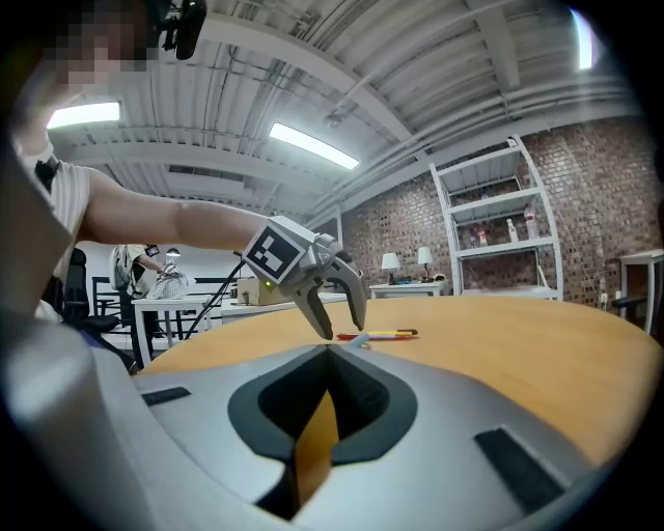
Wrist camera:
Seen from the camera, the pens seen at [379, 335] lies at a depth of 28 centimetres.
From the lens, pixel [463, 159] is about 154 centimetres away.
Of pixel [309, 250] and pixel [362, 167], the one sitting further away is pixel [362, 167].
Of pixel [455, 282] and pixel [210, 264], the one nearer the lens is pixel [455, 282].
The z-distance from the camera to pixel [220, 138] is 157 centimetres.
